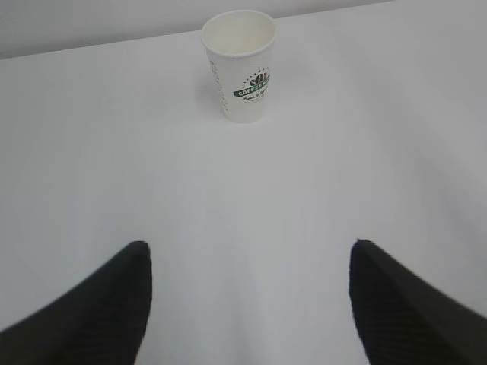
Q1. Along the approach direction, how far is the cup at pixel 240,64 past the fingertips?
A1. 31.9 centimetres in the pointing direction.

